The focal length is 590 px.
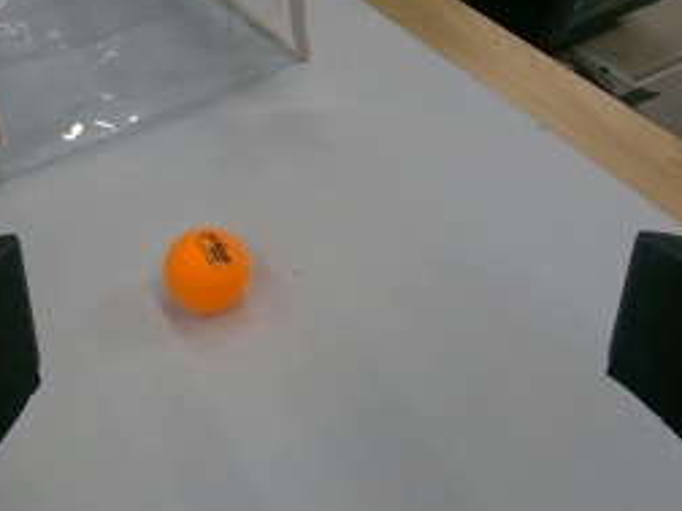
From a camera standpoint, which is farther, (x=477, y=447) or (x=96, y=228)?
(x=96, y=228)

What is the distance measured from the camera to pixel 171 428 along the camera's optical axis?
244mm

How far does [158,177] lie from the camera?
1.109ft

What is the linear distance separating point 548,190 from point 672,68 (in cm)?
163.8

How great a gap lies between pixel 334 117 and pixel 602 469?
25.0 cm

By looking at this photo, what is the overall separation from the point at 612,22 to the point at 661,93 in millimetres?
347

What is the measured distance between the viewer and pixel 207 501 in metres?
0.23

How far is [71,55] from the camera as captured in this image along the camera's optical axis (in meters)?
0.41

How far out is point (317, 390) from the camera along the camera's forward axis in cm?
26.3

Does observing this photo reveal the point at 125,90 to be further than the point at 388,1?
No

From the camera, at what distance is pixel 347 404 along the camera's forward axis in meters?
0.26

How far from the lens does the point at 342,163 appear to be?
36.0 cm

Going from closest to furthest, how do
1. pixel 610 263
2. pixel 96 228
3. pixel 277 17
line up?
pixel 96 228
pixel 610 263
pixel 277 17

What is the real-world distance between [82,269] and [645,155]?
0.37m

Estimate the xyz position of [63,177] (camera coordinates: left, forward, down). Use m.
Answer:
(0.163, 0.330, -0.046)

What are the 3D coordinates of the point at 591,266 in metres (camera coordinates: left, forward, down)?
(-0.132, 0.328, 0.006)

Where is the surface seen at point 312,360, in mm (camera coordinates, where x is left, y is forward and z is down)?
(14, 273, 49)

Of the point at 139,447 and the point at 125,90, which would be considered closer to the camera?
the point at 139,447

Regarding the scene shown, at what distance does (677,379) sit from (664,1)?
2.28 m

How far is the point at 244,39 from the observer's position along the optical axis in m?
0.43

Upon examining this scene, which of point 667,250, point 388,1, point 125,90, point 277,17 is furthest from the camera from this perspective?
point 388,1

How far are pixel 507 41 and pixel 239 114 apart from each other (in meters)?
0.25

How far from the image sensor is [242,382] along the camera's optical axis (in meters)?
0.26
